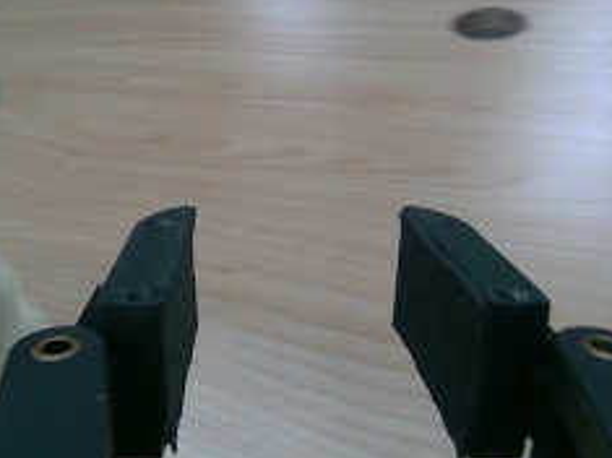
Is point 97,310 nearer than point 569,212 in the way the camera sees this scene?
Yes

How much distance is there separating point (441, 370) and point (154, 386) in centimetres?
4.1

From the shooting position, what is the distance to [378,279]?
0.858ft

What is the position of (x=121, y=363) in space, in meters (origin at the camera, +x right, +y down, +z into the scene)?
(-0.024, 0.017, 0.072)

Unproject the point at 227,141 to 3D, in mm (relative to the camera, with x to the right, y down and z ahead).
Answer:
(-49, -54, 349)

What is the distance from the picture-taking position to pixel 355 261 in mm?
271

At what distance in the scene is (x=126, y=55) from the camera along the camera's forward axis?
0.450 metres

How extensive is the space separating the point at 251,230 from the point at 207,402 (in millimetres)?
96

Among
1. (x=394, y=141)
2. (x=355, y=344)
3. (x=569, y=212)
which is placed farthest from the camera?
(x=394, y=141)

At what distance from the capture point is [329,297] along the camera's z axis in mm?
257

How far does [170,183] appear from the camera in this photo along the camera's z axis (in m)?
0.328

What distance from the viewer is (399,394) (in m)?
0.223

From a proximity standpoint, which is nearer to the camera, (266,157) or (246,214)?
(246,214)

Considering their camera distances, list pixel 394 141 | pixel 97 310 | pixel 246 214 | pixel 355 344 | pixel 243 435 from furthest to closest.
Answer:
pixel 394 141
pixel 246 214
pixel 355 344
pixel 243 435
pixel 97 310

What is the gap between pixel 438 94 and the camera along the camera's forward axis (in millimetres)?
357

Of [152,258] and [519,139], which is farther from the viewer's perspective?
[519,139]

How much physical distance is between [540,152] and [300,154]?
0.128 m

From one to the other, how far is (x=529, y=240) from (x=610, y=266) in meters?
0.033

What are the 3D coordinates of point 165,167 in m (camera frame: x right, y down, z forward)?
(-0.086, -0.037, 0.339)

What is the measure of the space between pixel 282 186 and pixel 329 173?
0.027 m

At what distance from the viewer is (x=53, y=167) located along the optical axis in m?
0.354

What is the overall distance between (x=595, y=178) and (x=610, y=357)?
0.815 feet

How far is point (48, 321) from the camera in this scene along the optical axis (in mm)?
264
